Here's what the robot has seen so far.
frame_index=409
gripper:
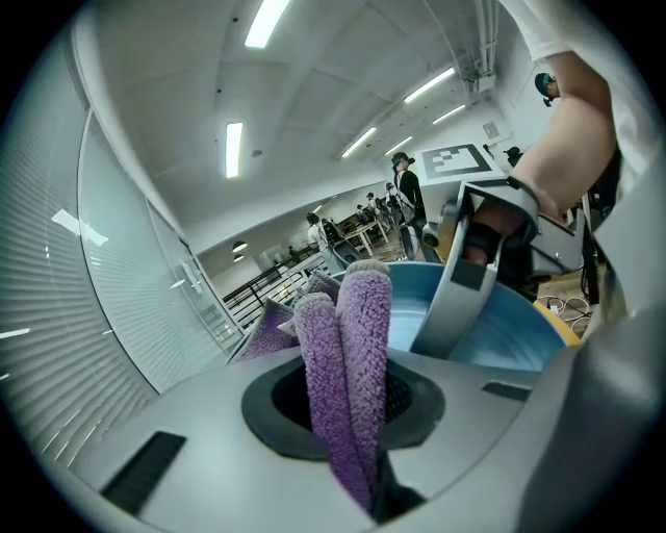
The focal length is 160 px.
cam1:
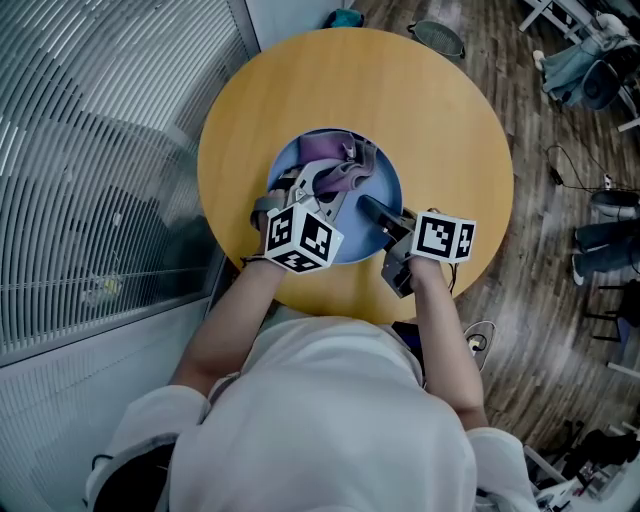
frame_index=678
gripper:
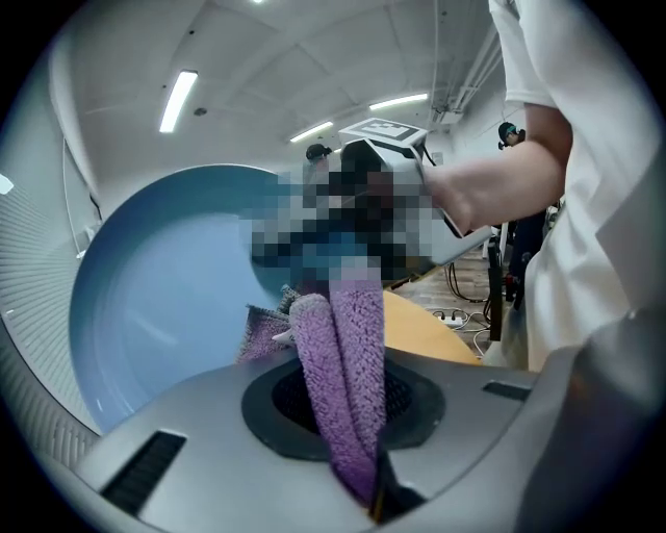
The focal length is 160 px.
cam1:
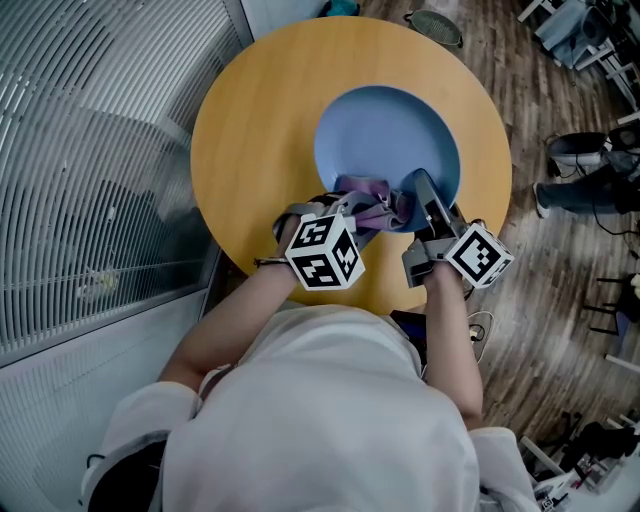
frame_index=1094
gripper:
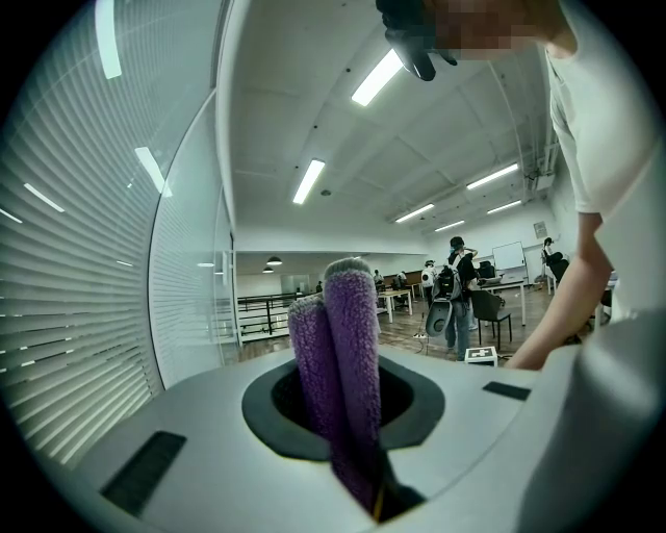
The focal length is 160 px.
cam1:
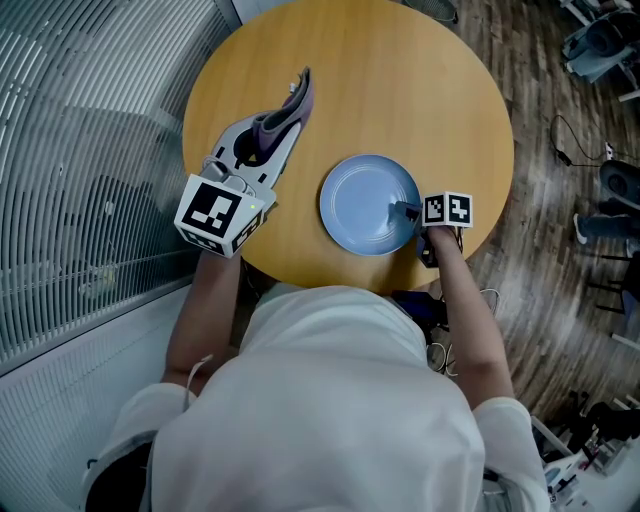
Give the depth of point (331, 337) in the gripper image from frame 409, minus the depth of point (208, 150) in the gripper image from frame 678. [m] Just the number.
-2.48
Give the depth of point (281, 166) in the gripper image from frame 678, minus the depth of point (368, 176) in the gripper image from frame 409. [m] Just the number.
-1.48
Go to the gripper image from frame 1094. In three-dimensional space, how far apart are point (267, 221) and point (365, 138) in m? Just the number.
2.96
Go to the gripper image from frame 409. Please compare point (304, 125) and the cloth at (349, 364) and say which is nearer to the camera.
cloth at (349, 364)
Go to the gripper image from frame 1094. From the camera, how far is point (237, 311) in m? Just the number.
2.98
